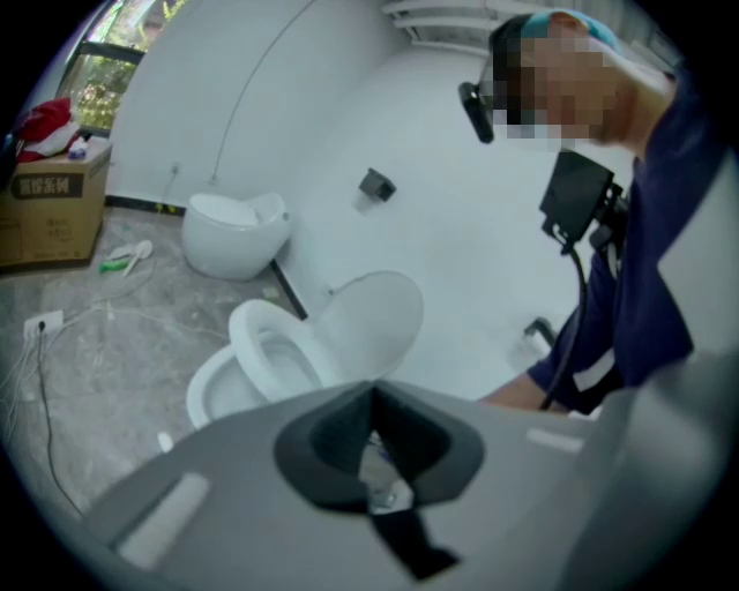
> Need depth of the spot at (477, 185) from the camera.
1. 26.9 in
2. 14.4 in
1. 26.9 in
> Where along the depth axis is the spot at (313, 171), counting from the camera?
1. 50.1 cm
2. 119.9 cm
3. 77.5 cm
2. 119.9 cm
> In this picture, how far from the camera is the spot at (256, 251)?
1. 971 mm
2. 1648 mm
1. 971 mm
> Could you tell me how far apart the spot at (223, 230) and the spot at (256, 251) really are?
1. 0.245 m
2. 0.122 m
1. 0.245 m
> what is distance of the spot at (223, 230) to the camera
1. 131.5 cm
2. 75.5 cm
2. 75.5 cm
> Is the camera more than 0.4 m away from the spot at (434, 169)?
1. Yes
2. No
1. Yes
